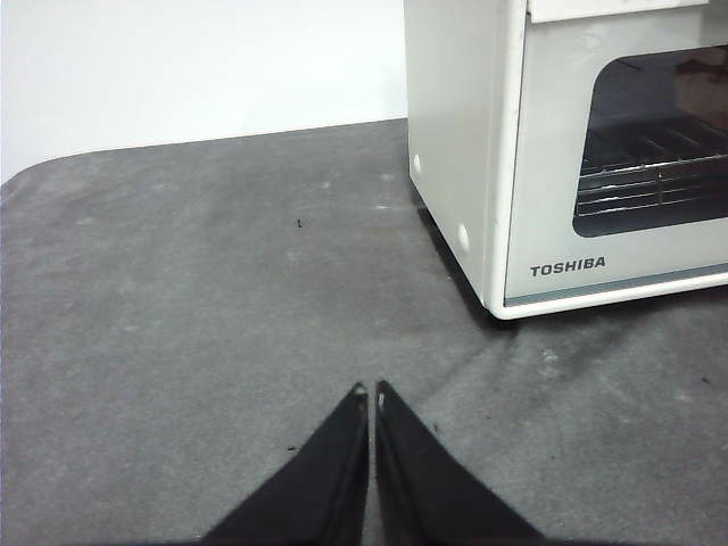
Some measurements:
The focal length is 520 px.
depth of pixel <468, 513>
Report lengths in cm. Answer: About 7.0 centimetres.
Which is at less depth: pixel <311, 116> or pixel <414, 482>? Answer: Pixel <414, 482>.
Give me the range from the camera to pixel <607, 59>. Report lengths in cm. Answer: About 21.9 centimetres.
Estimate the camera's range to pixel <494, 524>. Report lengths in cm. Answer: About 6.8 centimetres.
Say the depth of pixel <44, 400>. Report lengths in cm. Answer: About 29.6 centimetres.
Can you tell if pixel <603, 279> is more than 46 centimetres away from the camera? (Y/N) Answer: N.
